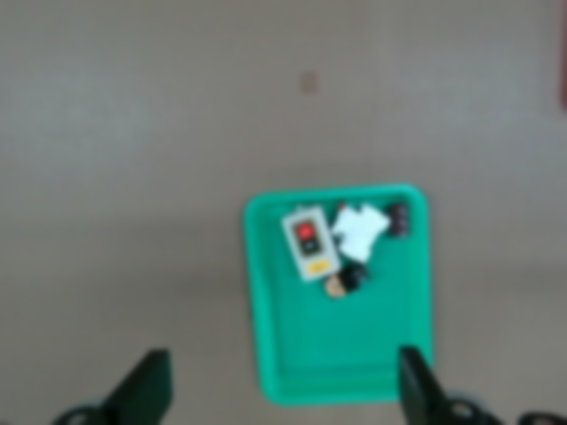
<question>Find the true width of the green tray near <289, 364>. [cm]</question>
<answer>26.5 cm, roughly.</answer>
